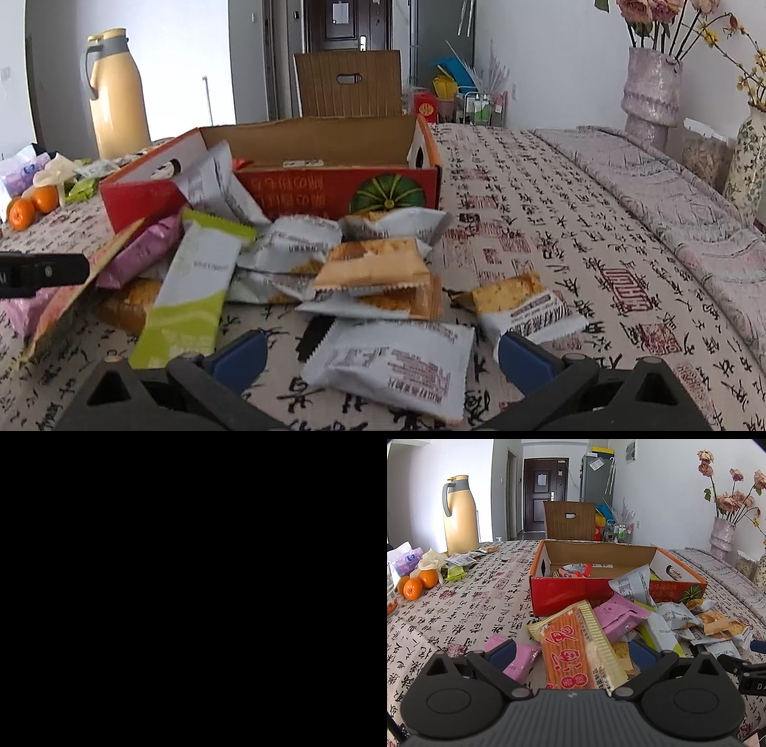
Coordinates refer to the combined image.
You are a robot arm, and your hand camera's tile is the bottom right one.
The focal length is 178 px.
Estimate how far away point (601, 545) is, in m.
0.443
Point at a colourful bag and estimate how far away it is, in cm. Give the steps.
Location: (574, 570)
Edges: (553, 571), (591, 570)
Apparent size = sqrt((591 - 553)^2 + (571 - 570)^2) = 38 px
Physical size ≈ 8.0 cm
Depth = focal length * physical size / apparent size = 178 * 8.0 / 38 = 37.5 cm
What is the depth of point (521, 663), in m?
0.175
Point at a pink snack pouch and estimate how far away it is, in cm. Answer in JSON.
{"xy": [519, 660], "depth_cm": 17.8}
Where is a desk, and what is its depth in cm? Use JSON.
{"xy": [458, 614], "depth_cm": 26.4}
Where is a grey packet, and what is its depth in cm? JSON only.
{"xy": [633, 583], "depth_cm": 24.0}
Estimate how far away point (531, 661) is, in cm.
18.7
